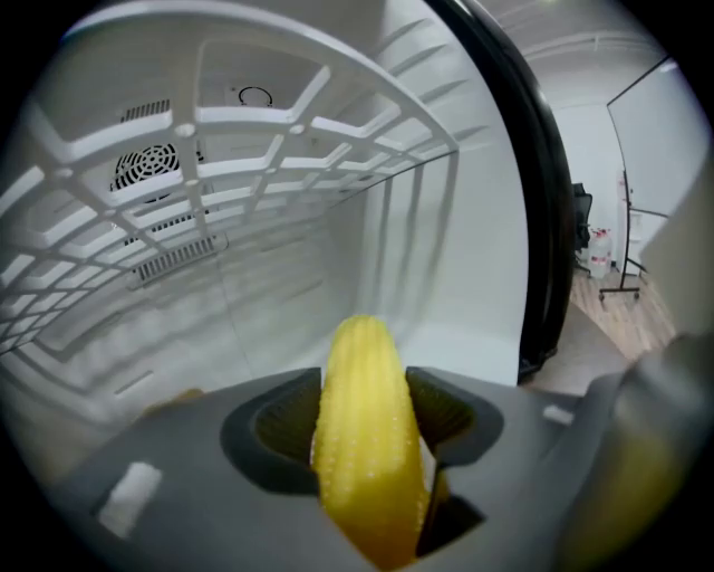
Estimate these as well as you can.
The distance from the camera to the corn at column 367, row 430 is six centimetres.
Depth-wise, of the spot at pixel column 331, row 266 and the open fridge at column 469, row 280, the nearer is the open fridge at column 469, row 280.
From the look of it, the spot at pixel column 404, row 277 is seventeen centimetres from the camera.
Checking the spot at pixel column 418, row 345 against the spot at pixel column 424, row 210, the one with less depth is the spot at pixel column 424, row 210.
The image puts the spot at pixel column 484, row 165 at a depth of nine centimetres.
In the depth comparison of the spot at pixel column 314, row 403 and the spot at pixel column 398, row 334, the closer one is the spot at pixel column 314, row 403.
